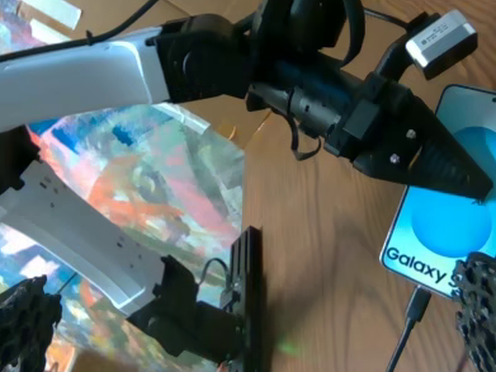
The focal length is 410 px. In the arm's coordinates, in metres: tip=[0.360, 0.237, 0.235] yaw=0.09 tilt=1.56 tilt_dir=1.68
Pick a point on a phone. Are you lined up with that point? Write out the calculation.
Phone: at (447, 225)
Going straight down, the gripper lands: below the image
Gap right in the image ≈ 0.005 m
Gap up in the image ≈ 0.165 m
Image right, in the arm's axes = (cos(yaw), sin(yaw)) = (cos(0.09), sin(0.09)) = (0.996, 0.090)
Image up, in the arm's axes = (-sin(yaw), cos(yaw)) = (-0.090, 0.996)
Move = gap right × image right + gap up × image up = 0.005 × (0.996, 0.090) + 0.165 × (-0.090, 0.996) = (-0.010, 0.165) m
Target = tip + move = (0.360, 0.237) + (-0.010, 0.165) = (0.350, 0.402) m
Distance to move = √((-0.010)² + 0.165²) = 0.165 m
Lined up (within 0.02 m)? 0.165 ≥ 0.02, so no
